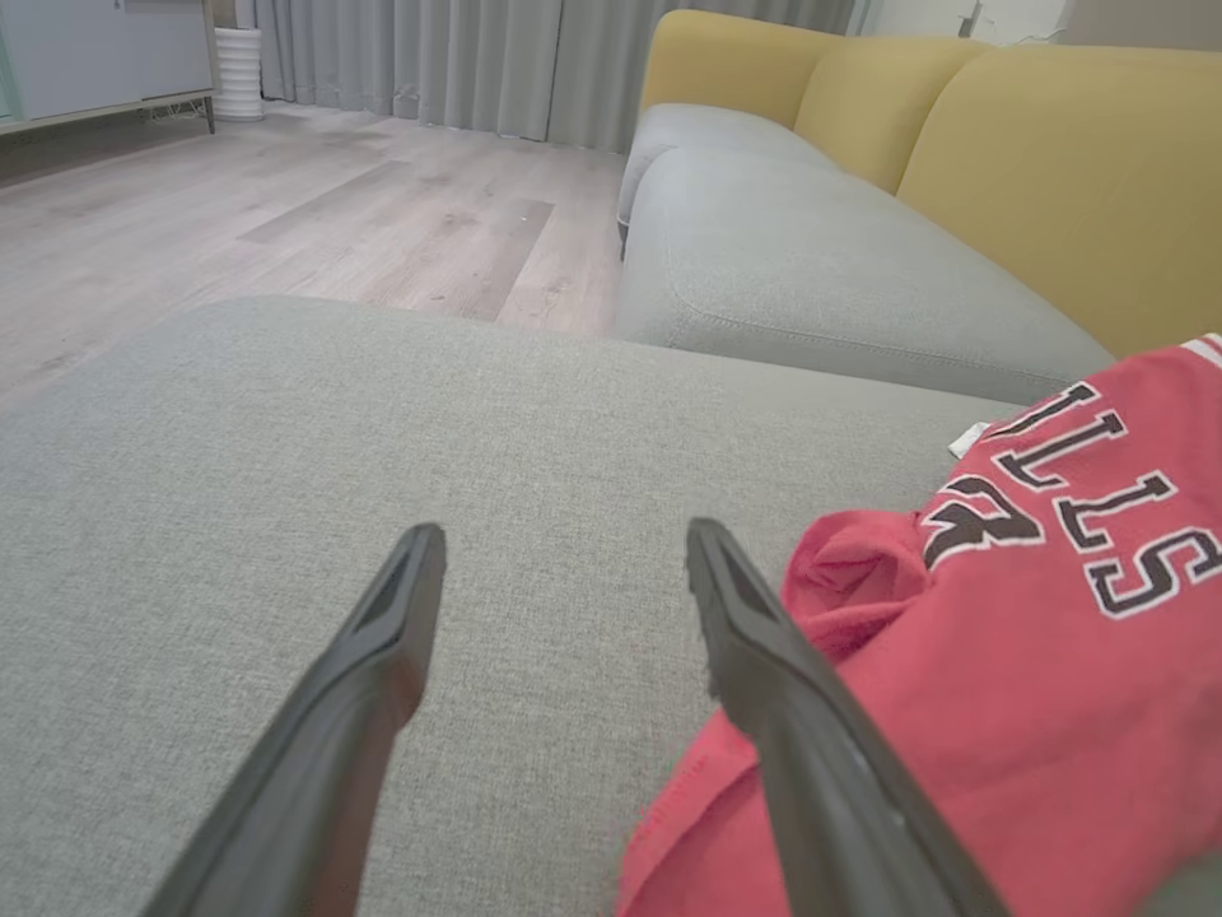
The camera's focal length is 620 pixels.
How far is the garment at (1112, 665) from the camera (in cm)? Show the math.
Actual span ≈ 17.0 cm
Opposite edges: (1001, 424), (1199, 852)
Span in the image = √((1199 - 1001)² + (852 - 424)²) = 472 px
Depth = focal length · actual span / span in the image = 620 · 17.0 / 472 = 22.3 cm
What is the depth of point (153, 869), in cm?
16.1
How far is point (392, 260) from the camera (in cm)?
161.4
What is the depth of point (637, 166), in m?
1.735
